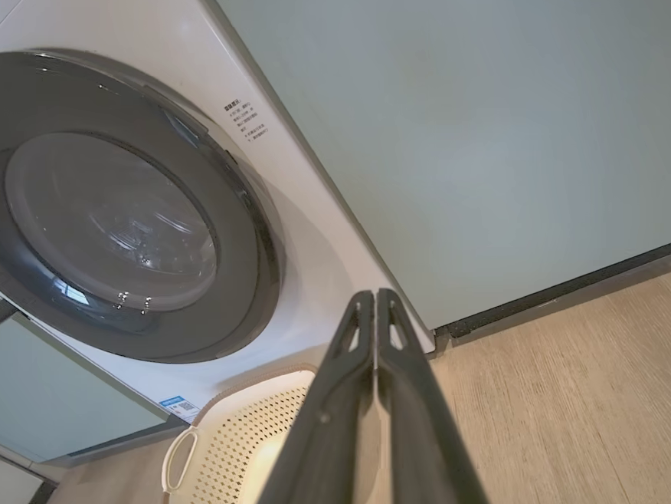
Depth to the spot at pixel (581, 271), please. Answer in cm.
53.5 centimetres

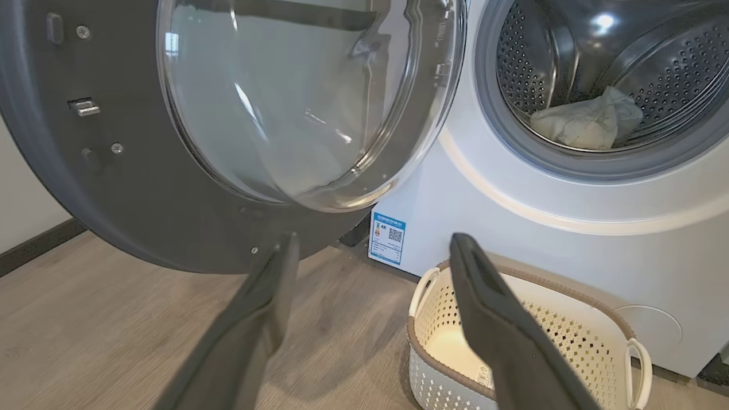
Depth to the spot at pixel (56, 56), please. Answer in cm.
21.8 centimetres

